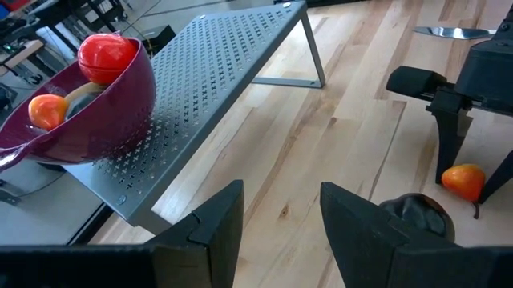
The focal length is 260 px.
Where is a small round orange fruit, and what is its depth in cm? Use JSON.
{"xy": [49, 105], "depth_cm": 22.8}
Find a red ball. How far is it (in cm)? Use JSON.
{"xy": [107, 51], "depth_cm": 24.2}
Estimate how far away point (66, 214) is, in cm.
202.2
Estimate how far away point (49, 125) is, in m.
0.226
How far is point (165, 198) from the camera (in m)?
0.394
